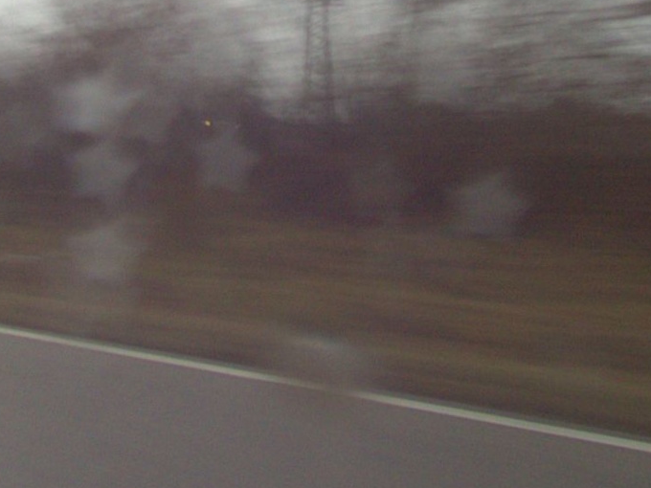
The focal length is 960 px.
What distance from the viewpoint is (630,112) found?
32.1ft

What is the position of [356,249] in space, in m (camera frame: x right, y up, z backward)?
(0.29, -0.05, -10.15)

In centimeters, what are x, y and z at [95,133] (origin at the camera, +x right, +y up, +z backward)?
(-319, 147, -1292)

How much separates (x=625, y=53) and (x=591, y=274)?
84.2 inches

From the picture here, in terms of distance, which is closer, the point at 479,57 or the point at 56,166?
the point at 479,57

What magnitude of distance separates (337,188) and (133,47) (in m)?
4.28

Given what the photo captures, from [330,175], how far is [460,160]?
1.78 m

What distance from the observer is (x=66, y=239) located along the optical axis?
1219 centimetres

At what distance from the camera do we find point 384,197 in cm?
1069

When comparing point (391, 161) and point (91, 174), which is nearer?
point (391, 161)

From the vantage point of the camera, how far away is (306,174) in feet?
37.4

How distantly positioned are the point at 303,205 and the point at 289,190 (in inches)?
12.1

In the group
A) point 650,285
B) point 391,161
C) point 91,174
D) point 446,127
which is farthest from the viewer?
point 91,174

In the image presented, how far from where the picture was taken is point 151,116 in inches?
496

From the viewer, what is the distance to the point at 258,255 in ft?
34.6

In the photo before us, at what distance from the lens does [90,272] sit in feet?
36.6

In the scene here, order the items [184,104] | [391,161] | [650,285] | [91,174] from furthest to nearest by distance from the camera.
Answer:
[91,174] → [184,104] → [391,161] → [650,285]

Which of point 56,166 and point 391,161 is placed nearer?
point 391,161

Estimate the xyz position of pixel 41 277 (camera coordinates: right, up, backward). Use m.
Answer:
(-3.45, -0.42, -11.35)

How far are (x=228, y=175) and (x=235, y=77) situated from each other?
147cm

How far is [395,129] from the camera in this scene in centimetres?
1136

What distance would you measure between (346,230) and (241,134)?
7.13 feet

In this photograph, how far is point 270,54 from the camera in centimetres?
1242
